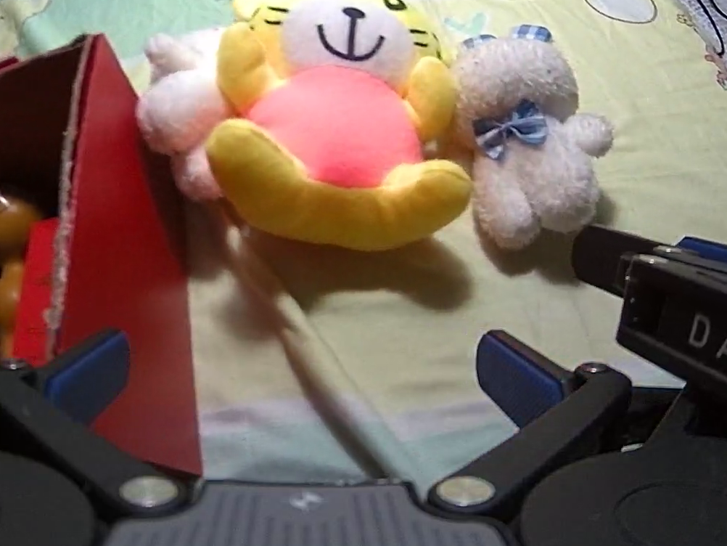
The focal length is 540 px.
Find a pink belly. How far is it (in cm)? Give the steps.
Pixel: (337, 126)
Edges: (289, 78), (392, 168)
Span in the image = sqrt((392 - 289)^2 + (168 - 78)^2) = 137 px
True span ≈ 7.2 cm
Depth = focal length * true span / span in the image = 540 * 7.2 / 137 = 28.4 cm
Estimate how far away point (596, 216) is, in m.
0.285
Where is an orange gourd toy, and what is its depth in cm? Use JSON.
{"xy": [7, 221], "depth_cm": 28.9}
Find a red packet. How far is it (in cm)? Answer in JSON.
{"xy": [36, 293], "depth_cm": 26.6}
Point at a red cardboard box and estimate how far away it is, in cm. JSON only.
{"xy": [120, 242], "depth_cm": 22.4}
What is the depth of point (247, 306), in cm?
29.4
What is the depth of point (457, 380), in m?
0.253
